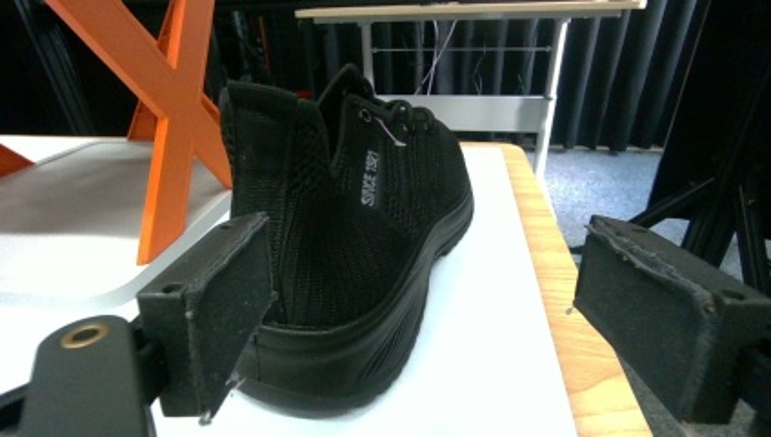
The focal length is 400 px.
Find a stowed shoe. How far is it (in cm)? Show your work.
Location: (370, 213)
Endpoints: (342, 72), (361, 403)
Apparent span = √((361 - 342)² + (403 - 72)²) = 332 px
Real span ≈ 15.9 cm
Depth = focal length × real span / apparent span = 400 × 15.9 / 332 = 19.2 cm
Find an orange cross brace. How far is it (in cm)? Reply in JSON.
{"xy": [159, 68], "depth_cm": 23.6}
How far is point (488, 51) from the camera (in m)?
1.905
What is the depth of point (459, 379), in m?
0.174
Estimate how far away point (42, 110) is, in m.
1.505
